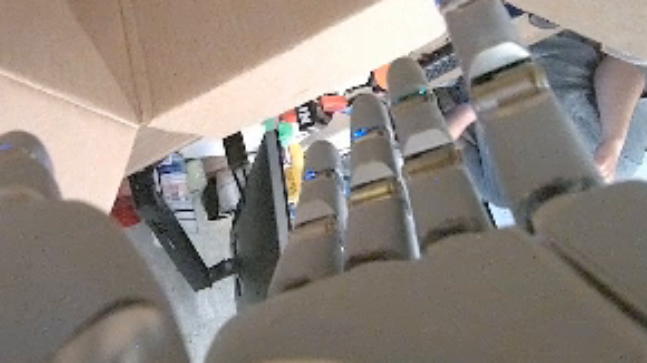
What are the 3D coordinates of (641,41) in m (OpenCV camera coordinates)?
(0.129, -0.055, 0.224)

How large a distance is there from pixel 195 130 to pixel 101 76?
8.9 cm

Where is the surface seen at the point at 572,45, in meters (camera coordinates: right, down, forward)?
(0.657, -0.345, 1.430)

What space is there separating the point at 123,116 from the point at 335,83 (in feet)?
0.53

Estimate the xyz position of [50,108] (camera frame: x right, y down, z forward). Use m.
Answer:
(-0.154, -0.038, 0.256)

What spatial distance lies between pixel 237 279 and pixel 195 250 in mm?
176

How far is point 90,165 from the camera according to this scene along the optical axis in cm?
29.7

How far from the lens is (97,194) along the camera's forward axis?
1.007 ft

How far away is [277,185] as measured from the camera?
894 mm

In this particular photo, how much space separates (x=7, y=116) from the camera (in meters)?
0.23

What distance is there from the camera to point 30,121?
0.25m

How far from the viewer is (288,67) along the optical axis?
32.0 centimetres

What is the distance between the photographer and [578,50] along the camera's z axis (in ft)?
4.68

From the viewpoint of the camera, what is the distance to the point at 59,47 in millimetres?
266

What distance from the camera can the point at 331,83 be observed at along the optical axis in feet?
1.24
